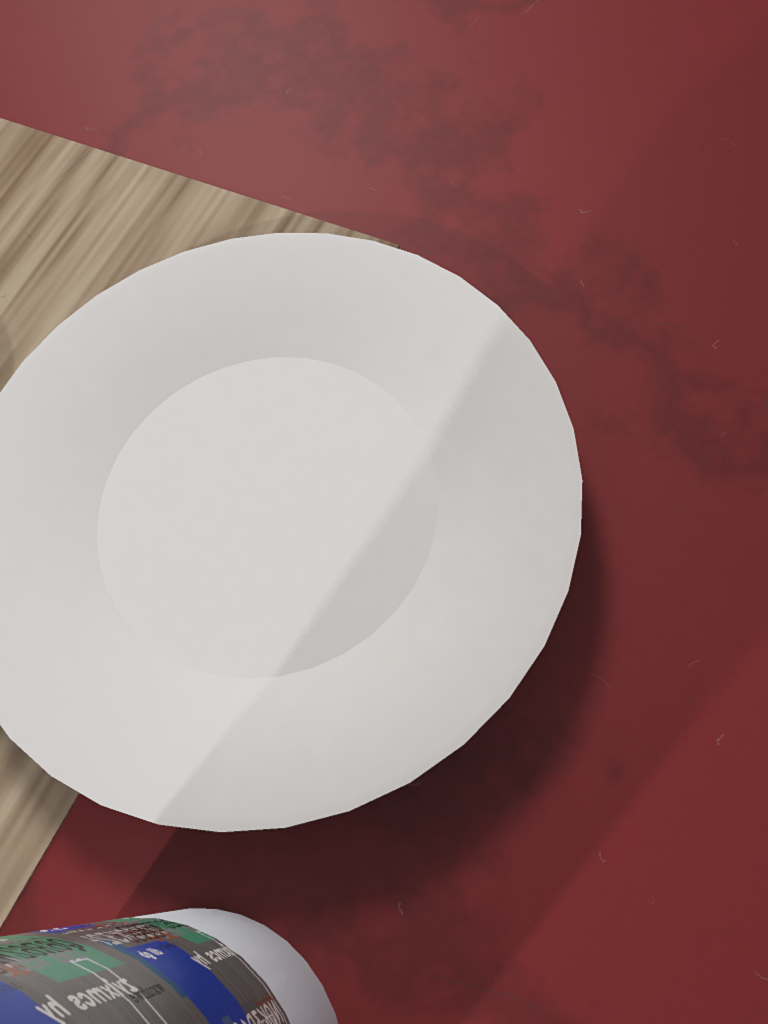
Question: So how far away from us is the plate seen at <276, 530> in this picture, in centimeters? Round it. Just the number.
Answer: 24

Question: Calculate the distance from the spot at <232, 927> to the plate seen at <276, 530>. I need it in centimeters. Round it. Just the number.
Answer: 10

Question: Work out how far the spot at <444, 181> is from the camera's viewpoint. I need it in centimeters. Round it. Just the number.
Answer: 29

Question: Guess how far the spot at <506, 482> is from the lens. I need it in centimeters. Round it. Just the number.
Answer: 23

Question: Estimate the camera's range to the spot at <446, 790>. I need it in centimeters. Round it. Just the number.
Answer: 21

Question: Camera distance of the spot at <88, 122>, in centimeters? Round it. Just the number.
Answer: 32

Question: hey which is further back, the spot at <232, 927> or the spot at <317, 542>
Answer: spot at <317, 542>

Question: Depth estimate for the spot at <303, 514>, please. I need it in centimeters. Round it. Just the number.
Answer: 24

